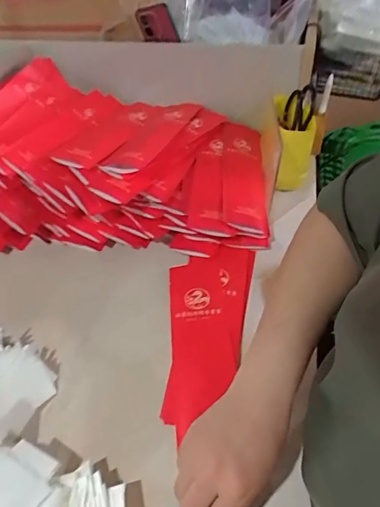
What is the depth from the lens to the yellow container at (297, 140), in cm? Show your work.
Opposite edges: (294, 98), (296, 189)
True size across the view ≈ 16.5 cm
Size in pixels = √((296 - 294)² + (189 - 98)²) = 91 px
Focal length ≈ 390 px
Depth = focal length × true size / size in pixels = 390 × 16.5 / 91 = 70.7 cm
